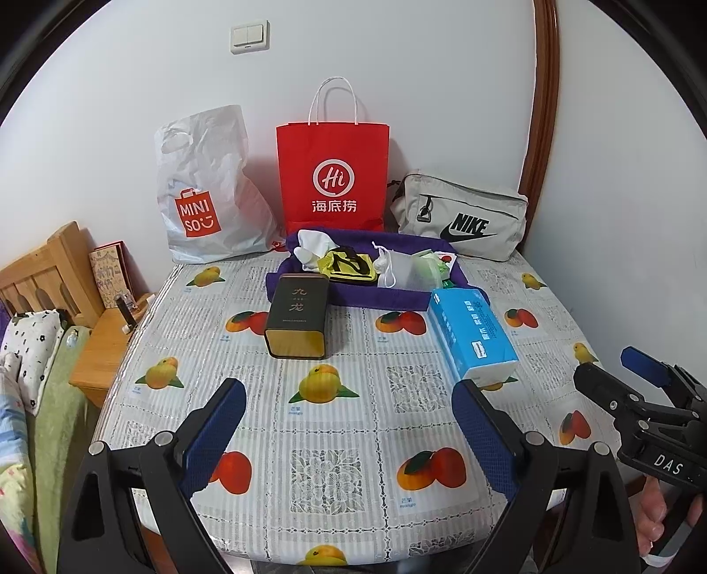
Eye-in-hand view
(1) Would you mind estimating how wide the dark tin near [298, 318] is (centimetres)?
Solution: ~7.8 centimetres
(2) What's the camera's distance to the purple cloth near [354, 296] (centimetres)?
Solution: ~44.8 centimetres
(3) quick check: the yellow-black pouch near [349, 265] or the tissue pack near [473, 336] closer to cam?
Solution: the tissue pack
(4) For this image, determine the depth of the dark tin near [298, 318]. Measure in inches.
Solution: ~13.7 inches
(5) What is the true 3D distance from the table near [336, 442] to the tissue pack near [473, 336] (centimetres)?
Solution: ~22.3 centimetres
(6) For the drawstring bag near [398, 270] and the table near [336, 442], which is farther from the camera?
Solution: the drawstring bag
